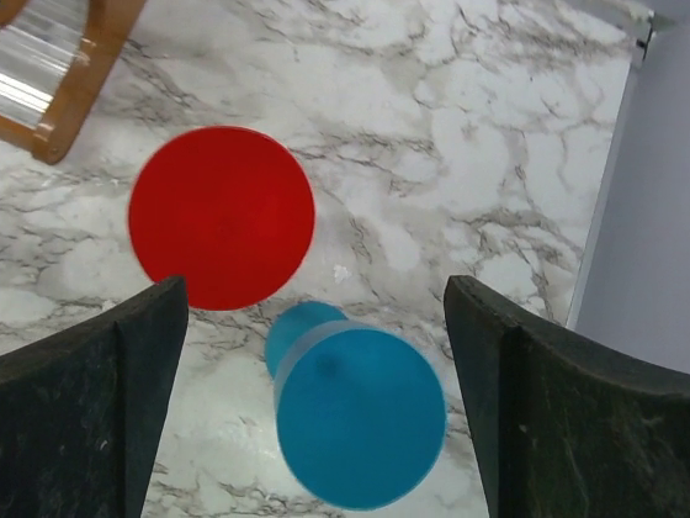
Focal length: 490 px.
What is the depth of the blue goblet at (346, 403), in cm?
23.3
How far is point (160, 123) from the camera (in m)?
0.373
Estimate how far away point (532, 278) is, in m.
0.434
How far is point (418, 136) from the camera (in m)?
0.419
